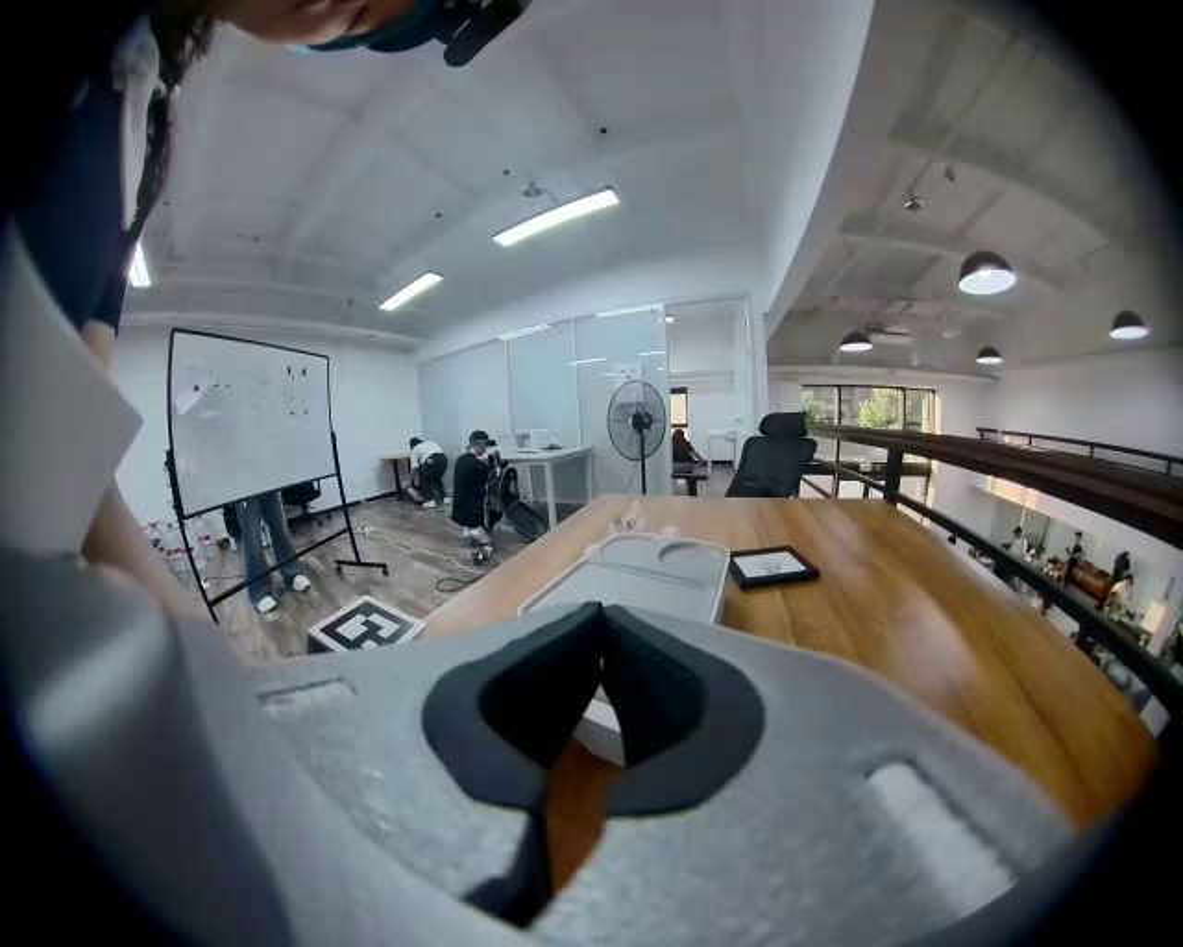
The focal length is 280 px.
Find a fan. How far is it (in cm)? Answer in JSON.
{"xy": [634, 409], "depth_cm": 280.2}
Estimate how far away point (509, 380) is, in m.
3.565
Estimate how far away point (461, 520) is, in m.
2.252
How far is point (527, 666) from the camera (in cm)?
6.4
